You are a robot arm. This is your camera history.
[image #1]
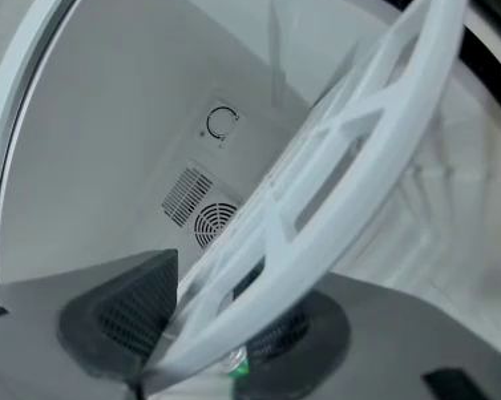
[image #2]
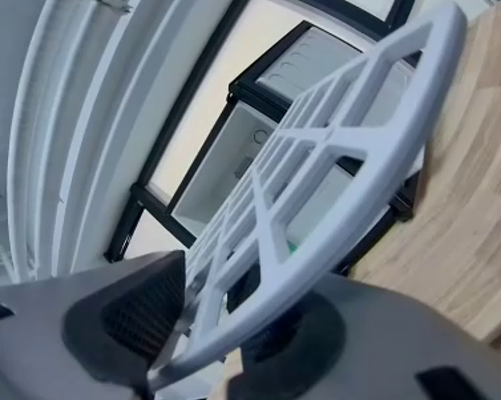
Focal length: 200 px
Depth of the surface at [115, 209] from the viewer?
51.5 inches
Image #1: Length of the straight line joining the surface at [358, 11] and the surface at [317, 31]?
0.9 inches
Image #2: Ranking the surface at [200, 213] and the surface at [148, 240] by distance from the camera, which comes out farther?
the surface at [148, 240]
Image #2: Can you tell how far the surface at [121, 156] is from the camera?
38.5 inches
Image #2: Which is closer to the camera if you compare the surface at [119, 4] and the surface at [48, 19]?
the surface at [48, 19]
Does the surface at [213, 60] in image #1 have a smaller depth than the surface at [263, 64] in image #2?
yes
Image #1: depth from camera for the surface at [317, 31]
2.7 inches
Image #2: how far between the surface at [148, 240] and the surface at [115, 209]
14.6 inches
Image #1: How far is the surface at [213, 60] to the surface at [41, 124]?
6.9 inches
